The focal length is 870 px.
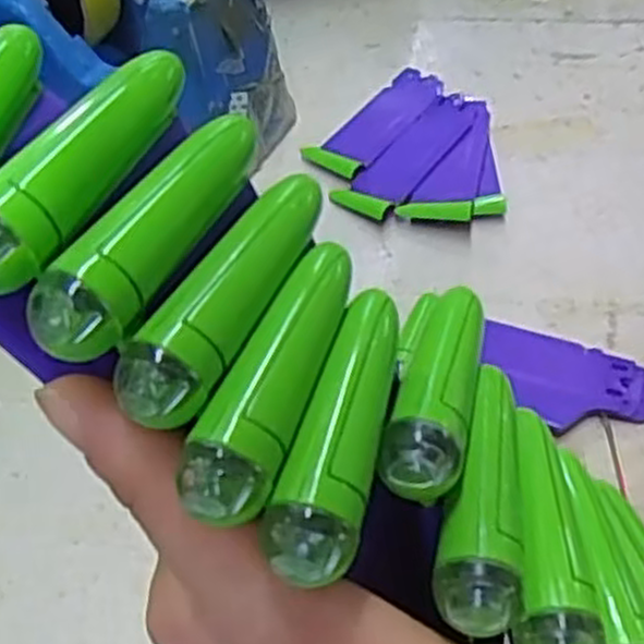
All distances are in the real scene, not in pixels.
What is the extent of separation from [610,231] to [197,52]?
0.591 ft

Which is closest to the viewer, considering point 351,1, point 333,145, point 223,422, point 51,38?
point 223,422

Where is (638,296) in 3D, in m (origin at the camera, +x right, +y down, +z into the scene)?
(0.121, -0.010, 0.341)

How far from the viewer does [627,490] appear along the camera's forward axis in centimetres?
29.5

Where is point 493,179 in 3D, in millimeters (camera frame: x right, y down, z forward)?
(72, -60, 370)

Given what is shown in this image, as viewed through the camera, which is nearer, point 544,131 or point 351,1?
point 544,131

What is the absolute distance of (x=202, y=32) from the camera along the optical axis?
1.085 feet

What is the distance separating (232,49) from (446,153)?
0.10m

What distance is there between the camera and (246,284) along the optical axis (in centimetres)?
11.9

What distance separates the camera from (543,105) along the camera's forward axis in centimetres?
40.9

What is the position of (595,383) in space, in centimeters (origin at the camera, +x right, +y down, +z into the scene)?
(9.6, 2.1, 31.3)

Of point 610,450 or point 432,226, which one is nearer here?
point 610,450

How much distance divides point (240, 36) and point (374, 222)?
0.306 ft

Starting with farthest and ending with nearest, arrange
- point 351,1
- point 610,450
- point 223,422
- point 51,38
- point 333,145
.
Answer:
point 351,1 > point 333,145 > point 51,38 > point 610,450 > point 223,422

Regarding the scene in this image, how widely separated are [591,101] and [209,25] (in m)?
0.18

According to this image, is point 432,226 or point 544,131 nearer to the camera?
point 432,226

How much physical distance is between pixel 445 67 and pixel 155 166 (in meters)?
0.33

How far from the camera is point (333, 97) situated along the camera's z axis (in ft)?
1.39

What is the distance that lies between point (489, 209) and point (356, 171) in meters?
0.06

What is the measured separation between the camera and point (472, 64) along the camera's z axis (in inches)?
16.80

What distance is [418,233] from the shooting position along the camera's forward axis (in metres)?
0.36

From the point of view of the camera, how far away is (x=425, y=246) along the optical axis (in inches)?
14.16

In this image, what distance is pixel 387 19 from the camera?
453mm
